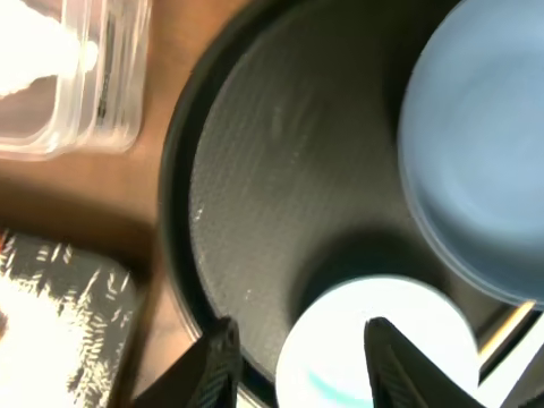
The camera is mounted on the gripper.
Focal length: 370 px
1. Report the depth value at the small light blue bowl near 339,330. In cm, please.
Maybe 23.0 centimetres.
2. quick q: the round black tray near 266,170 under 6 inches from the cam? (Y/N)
N
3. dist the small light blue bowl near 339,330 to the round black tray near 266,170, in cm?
~11.7 centimetres
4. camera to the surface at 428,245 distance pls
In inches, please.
Depth: 10.0 inches.
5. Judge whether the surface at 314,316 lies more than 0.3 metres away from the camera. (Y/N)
N
